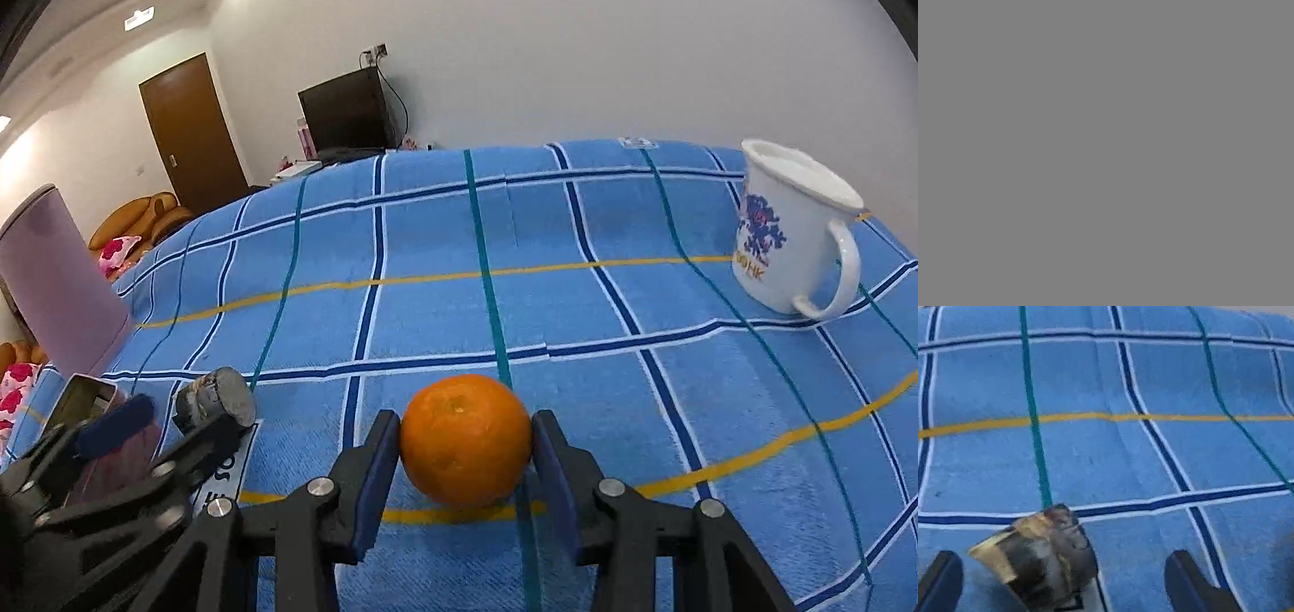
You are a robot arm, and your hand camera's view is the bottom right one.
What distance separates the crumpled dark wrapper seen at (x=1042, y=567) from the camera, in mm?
Its depth is about 121 millimetres.
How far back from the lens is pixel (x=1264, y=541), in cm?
Somewhere near 17.3 centimetres.
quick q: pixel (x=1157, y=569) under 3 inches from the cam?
Nope
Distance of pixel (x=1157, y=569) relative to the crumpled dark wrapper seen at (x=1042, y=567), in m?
Around 0.064 metres, point to point.
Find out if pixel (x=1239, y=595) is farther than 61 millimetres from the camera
Yep
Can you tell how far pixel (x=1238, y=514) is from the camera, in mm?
It's roughly 186 millimetres from the lens.
